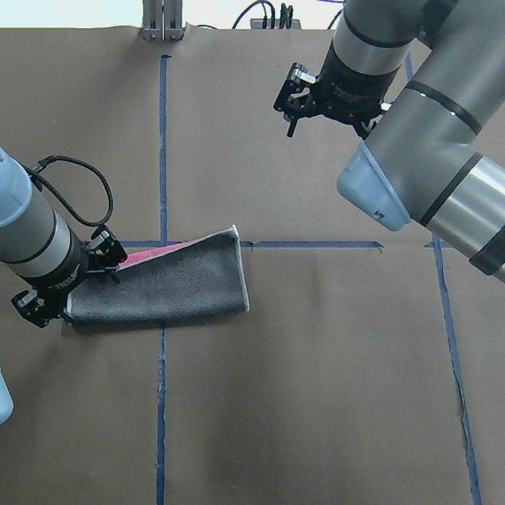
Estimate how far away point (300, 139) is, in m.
0.967
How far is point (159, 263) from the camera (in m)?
0.880
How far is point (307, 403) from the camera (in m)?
0.819
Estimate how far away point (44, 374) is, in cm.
82.6
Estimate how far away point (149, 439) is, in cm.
79.6
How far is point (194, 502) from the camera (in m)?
0.768
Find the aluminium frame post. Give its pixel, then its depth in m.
(162, 19), 0.992 m
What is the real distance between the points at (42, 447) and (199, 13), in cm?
88.3
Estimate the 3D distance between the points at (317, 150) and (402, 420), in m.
0.426
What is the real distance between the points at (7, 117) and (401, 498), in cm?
79.7
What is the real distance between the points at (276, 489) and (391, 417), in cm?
18.2
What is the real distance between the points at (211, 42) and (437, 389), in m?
0.655
